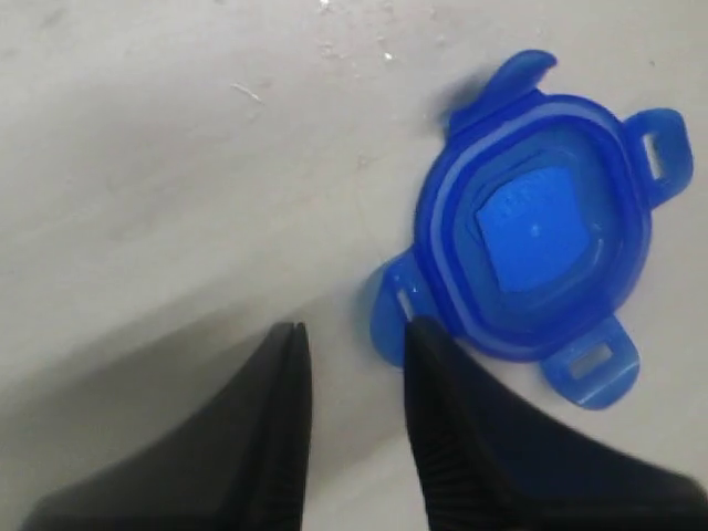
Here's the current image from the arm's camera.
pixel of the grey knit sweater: not in frame
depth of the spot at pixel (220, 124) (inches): 5.6
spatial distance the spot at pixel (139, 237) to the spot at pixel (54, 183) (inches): 0.9
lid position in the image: (531, 227)
